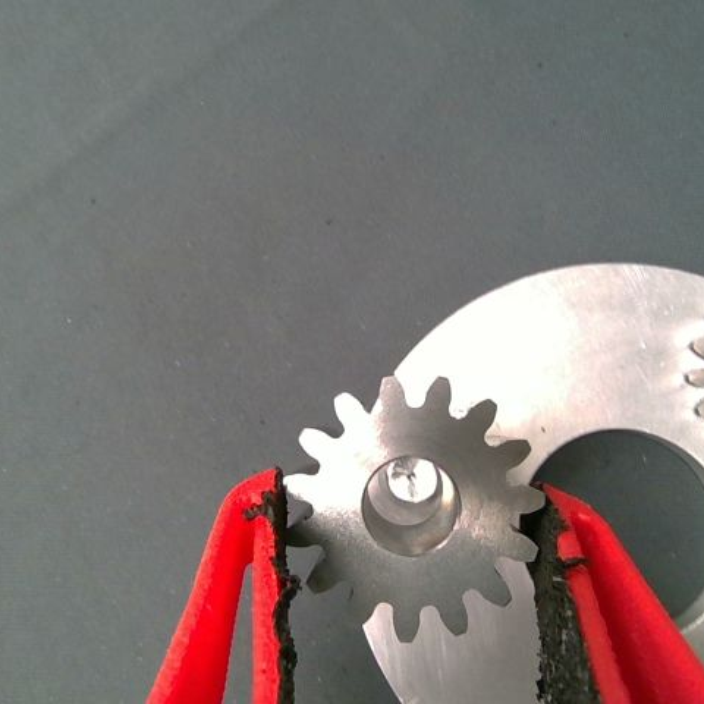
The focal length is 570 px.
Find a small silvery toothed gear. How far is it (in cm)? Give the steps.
Location: (395, 549)
Edges: (307, 452), (521, 559)
Apparent span = sqrt((521 - 307)^2 + (559 - 452)^2) = 239 px
Real span: about 3.6 cm
Distance = focal length * real span / apparent span = 570 * 3.6 / 239 = 8.6 cm
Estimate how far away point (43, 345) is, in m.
0.165
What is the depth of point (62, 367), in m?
0.164
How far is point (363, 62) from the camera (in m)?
0.168
